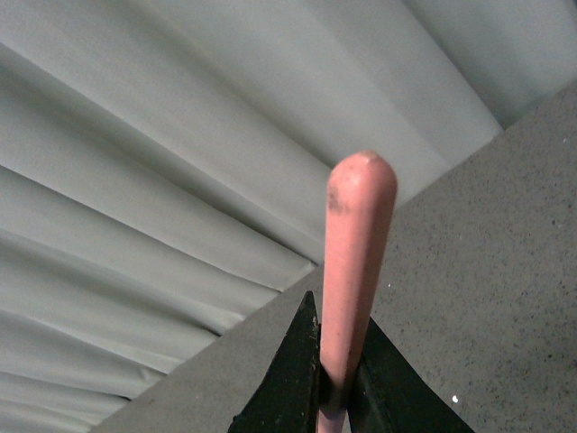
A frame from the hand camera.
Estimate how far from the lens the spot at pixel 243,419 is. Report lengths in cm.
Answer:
5.8 centimetres
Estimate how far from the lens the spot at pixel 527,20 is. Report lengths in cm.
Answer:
35.1 centimetres
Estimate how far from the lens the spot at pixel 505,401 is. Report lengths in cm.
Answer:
28.8 centimetres
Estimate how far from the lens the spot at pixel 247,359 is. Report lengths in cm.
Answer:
57.7 centimetres
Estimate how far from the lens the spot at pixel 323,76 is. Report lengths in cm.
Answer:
36.7 centimetres
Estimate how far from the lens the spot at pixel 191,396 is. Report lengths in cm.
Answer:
65.3 centimetres
